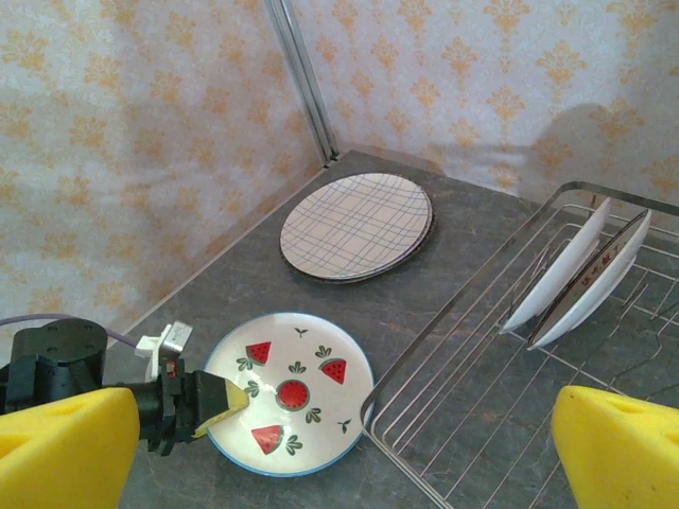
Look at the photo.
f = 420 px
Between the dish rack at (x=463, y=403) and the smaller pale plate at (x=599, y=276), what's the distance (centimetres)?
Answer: Roughly 20.6cm in a straight line.
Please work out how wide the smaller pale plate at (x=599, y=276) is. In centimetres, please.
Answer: It's about 3.3cm across.
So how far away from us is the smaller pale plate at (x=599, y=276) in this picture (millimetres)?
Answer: Roughly 368mm from the viewpoint.
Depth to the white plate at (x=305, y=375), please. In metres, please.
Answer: About 0.512m from the camera.
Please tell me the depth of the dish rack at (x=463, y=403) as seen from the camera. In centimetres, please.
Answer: Roughly 47.1cm.
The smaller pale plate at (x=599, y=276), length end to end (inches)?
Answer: I'd say 5.9in.
